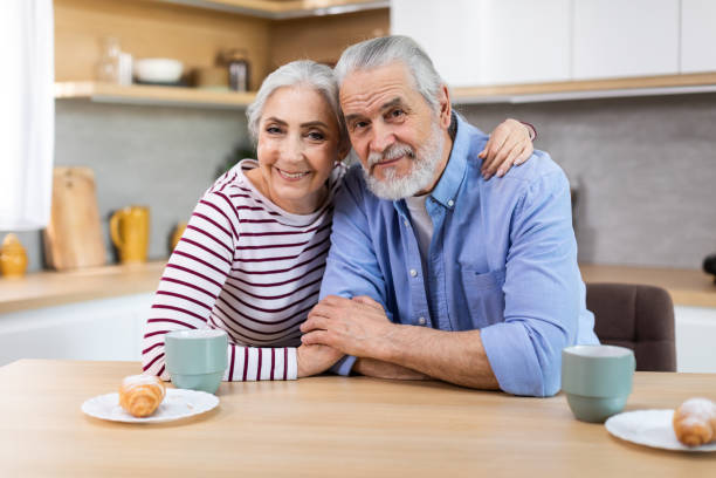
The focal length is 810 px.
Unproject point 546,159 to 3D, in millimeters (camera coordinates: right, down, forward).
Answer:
(379, -158, 1628)

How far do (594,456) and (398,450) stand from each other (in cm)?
25

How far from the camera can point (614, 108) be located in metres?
3.42

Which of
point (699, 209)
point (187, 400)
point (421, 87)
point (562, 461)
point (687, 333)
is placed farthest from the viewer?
point (699, 209)

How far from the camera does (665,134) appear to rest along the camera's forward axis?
10.9 ft

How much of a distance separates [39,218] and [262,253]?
1546mm

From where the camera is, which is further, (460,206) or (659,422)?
(460,206)

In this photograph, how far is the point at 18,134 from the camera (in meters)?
2.87

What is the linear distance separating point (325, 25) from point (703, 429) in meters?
3.24

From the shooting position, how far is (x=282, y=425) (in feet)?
3.84

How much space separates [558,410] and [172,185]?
2818 mm

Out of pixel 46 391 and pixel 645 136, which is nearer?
pixel 46 391

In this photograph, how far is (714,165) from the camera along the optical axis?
3250mm

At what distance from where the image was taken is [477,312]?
1657 mm

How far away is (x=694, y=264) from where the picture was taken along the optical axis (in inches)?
130

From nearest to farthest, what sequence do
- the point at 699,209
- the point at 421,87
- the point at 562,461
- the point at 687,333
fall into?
the point at 562,461 < the point at 421,87 < the point at 687,333 < the point at 699,209

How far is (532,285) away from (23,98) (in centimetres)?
215

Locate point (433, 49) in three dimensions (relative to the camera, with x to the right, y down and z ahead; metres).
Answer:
(0.31, -0.77, 3.30)

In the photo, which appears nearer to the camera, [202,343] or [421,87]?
[202,343]

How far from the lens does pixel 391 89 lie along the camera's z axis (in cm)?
158

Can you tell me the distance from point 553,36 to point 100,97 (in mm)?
1773

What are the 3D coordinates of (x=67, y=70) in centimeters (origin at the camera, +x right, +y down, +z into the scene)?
(-118, -68, 328)

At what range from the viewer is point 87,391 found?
4.51 ft
